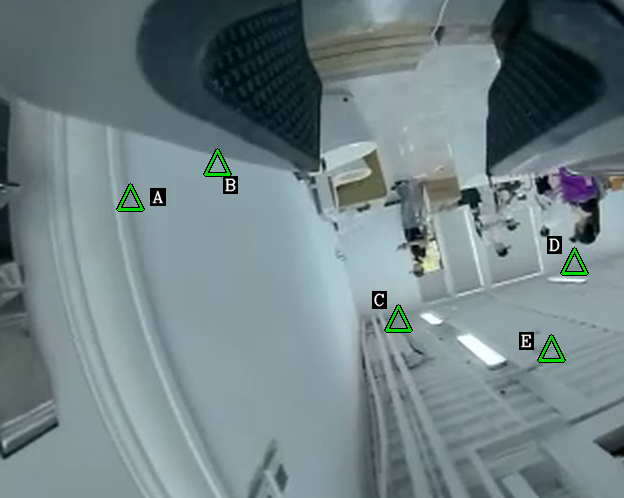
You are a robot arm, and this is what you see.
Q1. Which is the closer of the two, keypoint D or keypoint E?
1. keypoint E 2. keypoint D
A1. 1. keypoint E

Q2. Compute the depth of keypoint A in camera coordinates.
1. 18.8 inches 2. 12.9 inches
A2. 1. 18.8 inches

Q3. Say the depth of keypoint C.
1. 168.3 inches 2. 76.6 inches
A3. 1. 168.3 inches

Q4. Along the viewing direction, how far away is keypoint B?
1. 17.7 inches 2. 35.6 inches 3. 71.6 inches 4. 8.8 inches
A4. 2. 35.6 inches

